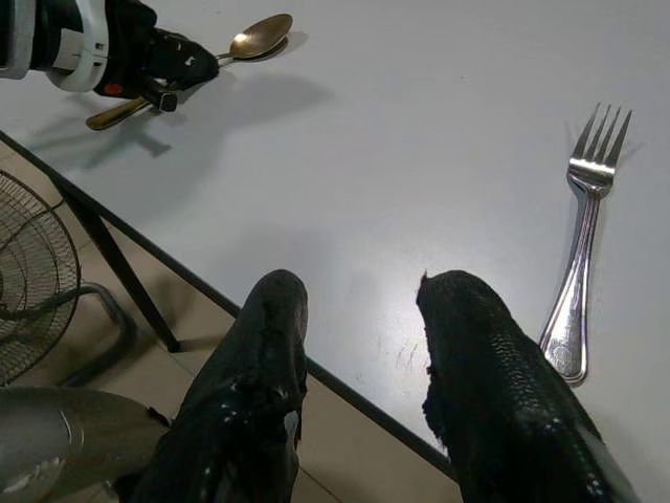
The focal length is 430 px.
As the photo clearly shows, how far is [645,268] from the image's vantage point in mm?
213

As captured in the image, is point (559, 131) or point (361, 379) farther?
point (559, 131)

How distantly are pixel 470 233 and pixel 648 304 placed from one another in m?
0.090

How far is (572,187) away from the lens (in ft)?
0.814

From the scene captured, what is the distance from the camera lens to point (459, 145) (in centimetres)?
28.1

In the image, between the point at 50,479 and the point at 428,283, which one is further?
the point at 50,479

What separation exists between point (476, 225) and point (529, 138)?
81mm

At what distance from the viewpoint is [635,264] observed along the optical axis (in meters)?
0.215

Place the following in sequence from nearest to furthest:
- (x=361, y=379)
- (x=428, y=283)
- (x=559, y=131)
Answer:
(x=428, y=283)
(x=361, y=379)
(x=559, y=131)

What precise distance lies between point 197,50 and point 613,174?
1.022ft

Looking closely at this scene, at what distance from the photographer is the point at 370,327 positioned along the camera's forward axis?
215mm

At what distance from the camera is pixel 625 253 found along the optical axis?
0.219 metres

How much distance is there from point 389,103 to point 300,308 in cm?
25.8

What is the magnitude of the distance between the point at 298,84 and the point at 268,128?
0.180ft

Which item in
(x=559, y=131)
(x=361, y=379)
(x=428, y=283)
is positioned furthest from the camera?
(x=559, y=131)

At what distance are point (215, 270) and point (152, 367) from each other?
0.722 m

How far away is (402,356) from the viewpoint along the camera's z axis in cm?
20.5

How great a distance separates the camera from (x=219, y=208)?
27.9 cm

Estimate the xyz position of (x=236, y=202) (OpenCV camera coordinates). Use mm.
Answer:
(-65, -30, 279)

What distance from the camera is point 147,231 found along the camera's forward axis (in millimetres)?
274

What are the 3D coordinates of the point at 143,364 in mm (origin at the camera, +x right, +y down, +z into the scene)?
(-392, 238, 866)

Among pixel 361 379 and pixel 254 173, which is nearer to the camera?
pixel 361 379

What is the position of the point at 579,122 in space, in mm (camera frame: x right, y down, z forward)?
(161, -83, 277)
